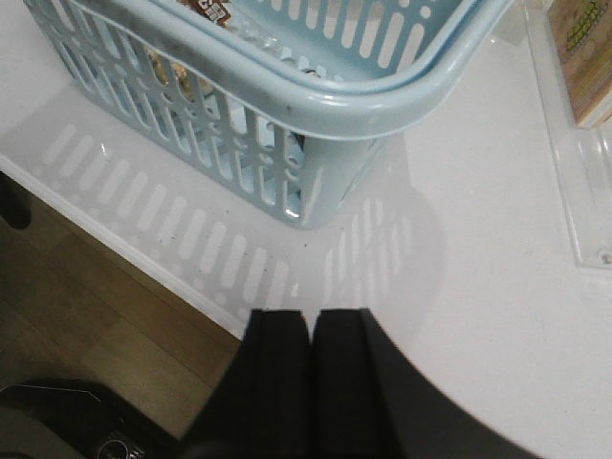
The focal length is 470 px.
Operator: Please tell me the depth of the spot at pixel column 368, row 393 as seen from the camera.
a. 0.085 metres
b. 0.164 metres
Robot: a
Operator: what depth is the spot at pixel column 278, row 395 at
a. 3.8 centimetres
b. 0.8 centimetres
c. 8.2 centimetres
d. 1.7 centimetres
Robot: c
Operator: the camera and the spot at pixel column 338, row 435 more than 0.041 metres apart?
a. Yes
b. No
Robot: a
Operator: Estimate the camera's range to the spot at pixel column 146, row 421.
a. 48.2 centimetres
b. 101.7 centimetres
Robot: b
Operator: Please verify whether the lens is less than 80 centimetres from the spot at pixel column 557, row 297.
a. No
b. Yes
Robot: b
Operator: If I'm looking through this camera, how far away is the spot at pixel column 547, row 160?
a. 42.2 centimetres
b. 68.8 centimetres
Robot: a
